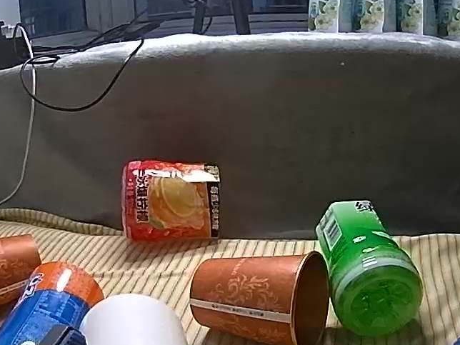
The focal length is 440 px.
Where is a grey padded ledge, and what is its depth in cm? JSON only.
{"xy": [263, 113], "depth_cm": 45.4}
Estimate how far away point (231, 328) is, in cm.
28.9
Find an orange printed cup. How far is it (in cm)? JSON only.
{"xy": [244, 298], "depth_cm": 27.9}
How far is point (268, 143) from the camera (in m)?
0.466
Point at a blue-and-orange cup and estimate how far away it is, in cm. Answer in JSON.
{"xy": [35, 321], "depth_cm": 24.2}
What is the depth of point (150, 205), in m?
0.409
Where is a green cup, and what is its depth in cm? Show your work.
Location: (369, 278)
Endpoints: (329, 276), (411, 257)
Span in the image = sqrt((411 - 329)^2 + (276 - 257)^2) = 84 px
Real span ≈ 5.9 cm
Distance = focal length * real span / span in the image = 440 * 5.9 / 84 = 30.9 cm
